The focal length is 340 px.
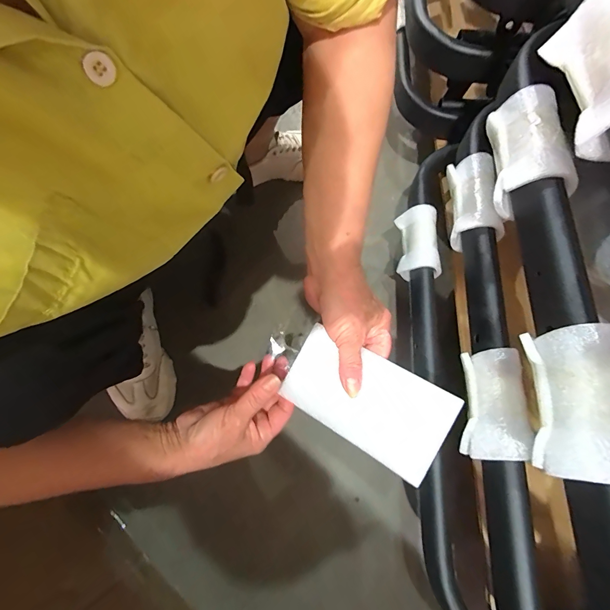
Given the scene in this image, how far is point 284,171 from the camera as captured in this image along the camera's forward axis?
610 millimetres

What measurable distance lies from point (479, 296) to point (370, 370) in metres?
0.116

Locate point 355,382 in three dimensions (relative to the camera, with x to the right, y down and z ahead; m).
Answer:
(0.044, 0.068, 0.298)

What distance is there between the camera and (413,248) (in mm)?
400

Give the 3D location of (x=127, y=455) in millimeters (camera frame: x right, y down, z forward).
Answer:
(-143, 121, 273)

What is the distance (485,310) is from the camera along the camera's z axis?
29.1 cm

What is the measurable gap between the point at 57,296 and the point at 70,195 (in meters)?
0.048

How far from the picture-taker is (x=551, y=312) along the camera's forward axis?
214mm

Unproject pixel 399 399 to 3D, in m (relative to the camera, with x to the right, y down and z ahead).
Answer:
(0.082, 0.083, 0.296)

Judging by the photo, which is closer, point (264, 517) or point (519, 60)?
point (519, 60)

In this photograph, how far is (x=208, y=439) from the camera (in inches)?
11.50

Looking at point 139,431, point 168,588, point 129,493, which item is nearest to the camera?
point 139,431

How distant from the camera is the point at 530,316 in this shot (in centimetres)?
23.7

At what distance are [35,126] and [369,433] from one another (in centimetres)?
29.5

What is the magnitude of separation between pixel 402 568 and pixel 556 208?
446 millimetres

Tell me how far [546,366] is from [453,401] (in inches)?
3.41

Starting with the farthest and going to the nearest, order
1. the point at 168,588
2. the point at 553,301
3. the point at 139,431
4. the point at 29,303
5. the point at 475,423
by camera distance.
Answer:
the point at 168,588, the point at 139,431, the point at 475,423, the point at 553,301, the point at 29,303

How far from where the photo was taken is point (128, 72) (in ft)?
0.509

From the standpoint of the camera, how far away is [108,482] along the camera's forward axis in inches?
10.42

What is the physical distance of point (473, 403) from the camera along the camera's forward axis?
0.272 metres

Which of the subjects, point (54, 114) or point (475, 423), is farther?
point (475, 423)

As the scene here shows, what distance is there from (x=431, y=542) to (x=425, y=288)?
0.246m

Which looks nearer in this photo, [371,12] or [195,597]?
[371,12]
